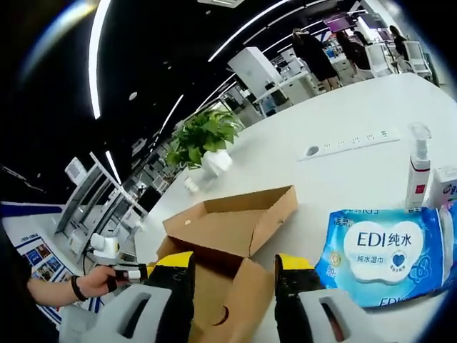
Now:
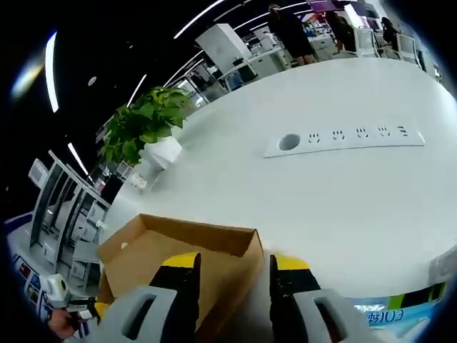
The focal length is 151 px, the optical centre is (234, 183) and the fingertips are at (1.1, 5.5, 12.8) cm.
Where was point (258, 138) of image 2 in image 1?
[293, 148]
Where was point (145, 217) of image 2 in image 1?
[207, 202]
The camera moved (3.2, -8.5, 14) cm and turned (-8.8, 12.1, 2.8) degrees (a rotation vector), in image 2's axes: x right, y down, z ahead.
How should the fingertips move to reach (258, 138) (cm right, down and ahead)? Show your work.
In image 1: (293, 148)
Lens distortion: too large to triangulate
Depth ≈ 30.2 cm
Right of the camera ≈ 5.1 cm
Down from the camera ≈ -9.5 cm
From the fingertips = (right, down, depth) − fingertips = (5.1, -9.5, 30.2) − (1.1, 5.5, 12.8) = (4.0, -15.0, 17.4) cm
If I closed now, would that point be between the fingertips? no
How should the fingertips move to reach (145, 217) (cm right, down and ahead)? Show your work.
In image 1: (207, 202)
Lens distortion: too large to triangulate
Depth ≈ 27.1 cm
Right of the camera ≈ -18.7 cm
Down from the camera ≈ 7.1 cm
From the fingertips = (right, down, depth) − fingertips = (-18.7, 7.1, 27.1) − (1.1, 5.5, 12.8) = (-19.8, 1.6, 14.3) cm
If I closed now, would that point be between the fingertips? no
